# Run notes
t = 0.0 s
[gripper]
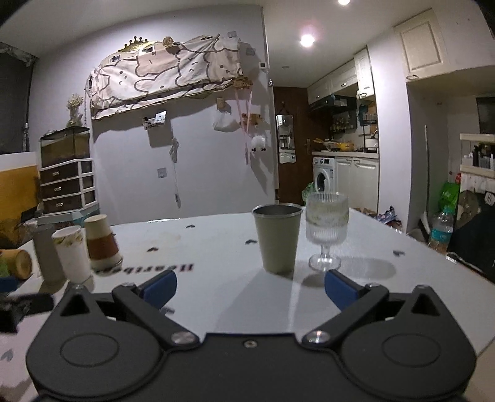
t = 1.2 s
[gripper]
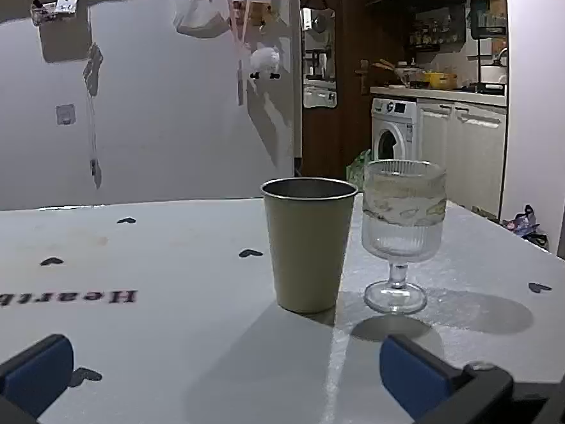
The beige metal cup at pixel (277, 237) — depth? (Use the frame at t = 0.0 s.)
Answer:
35.8 cm.
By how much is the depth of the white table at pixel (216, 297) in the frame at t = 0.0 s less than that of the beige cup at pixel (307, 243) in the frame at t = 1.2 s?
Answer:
6.0 cm.
